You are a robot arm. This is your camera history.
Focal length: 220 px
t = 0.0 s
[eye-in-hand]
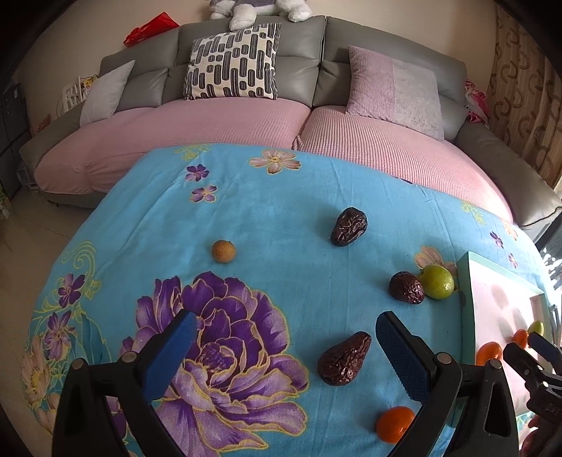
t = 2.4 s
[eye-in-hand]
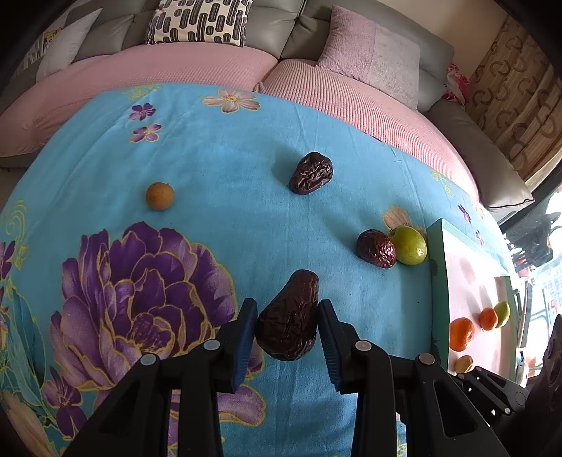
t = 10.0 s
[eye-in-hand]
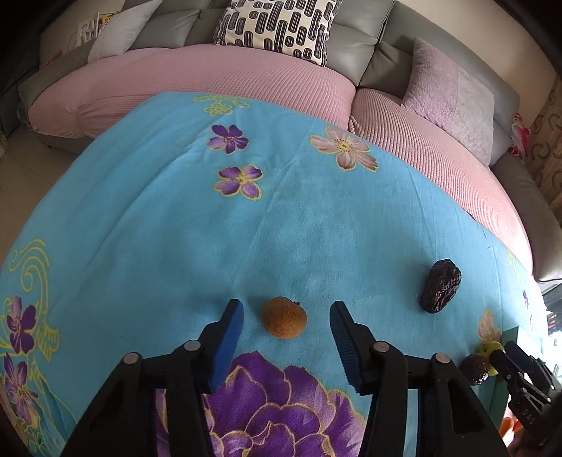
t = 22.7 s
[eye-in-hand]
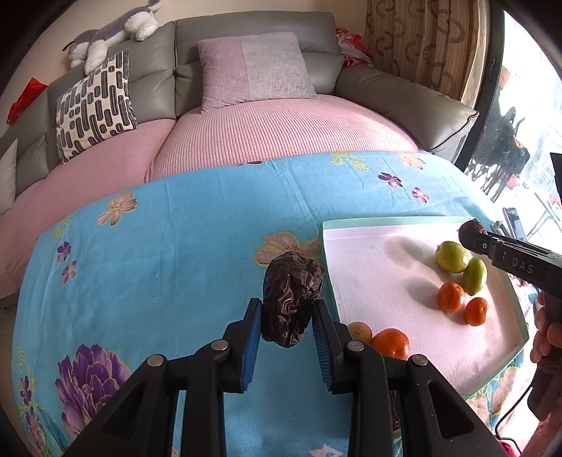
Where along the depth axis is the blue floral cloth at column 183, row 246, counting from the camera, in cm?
25.2
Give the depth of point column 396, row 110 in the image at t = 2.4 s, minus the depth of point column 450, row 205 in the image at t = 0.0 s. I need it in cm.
14.2
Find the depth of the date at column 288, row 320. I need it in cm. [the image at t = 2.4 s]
10.6
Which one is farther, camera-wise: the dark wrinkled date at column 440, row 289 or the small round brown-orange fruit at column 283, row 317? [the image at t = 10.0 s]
dark wrinkled date
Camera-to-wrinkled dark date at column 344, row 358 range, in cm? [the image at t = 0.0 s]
14.9
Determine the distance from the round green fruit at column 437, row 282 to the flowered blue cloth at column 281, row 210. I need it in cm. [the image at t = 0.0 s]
21.7
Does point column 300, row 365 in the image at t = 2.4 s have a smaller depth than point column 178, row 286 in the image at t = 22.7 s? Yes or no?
yes
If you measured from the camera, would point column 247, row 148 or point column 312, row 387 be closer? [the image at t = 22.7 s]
point column 312, row 387
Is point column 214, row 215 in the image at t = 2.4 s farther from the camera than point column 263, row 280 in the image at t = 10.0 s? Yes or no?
yes
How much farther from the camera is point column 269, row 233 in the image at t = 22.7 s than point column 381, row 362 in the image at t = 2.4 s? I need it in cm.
20.6
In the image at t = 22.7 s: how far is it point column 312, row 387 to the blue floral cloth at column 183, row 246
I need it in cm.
21.8
